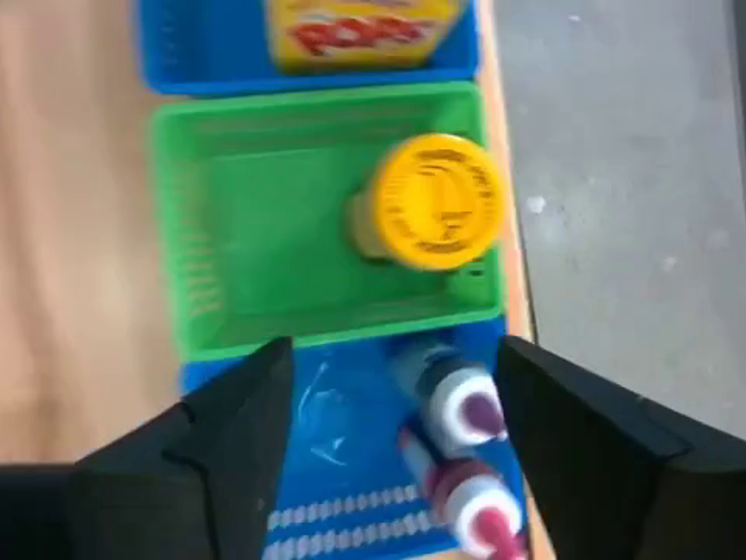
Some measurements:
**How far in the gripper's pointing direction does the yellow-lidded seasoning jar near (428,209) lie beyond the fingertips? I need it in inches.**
3.2

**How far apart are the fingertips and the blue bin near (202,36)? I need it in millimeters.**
237

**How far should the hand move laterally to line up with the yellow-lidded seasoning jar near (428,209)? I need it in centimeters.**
right 1.4

